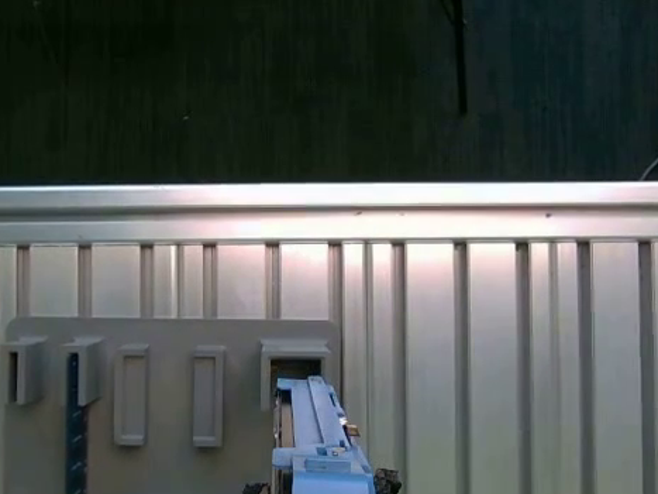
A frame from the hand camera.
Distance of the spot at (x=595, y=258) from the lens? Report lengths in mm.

368 mm or so.

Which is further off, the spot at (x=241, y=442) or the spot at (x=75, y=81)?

That would be the spot at (x=75, y=81).

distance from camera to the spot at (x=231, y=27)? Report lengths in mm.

Close to 1186 mm.

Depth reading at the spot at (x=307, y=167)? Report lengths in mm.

It's about 1178 mm away.

